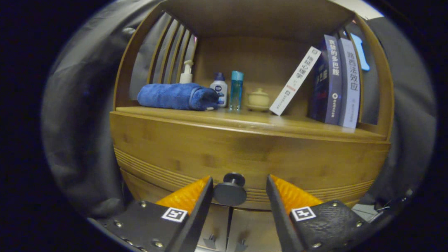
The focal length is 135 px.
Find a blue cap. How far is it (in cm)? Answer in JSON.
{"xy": [220, 76], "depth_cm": 43.0}
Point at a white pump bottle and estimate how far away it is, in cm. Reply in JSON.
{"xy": [186, 72], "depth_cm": 41.4}
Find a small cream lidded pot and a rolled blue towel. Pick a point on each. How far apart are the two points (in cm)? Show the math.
Small cream lidded pot: at (258, 99), depth ≈ 39.2 cm
Rolled blue towel: at (176, 96), depth ≈ 23.0 cm
Gap across the image ≈ 17.4 cm
Depth gap = 39.2 − 23.0 = 16.2 cm
Total distance = √(gap across the image² + depth gap²) = √(17.4² + 16.2²) = 23.8 cm
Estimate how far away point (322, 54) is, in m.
0.266
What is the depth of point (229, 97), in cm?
49.0
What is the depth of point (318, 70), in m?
0.321
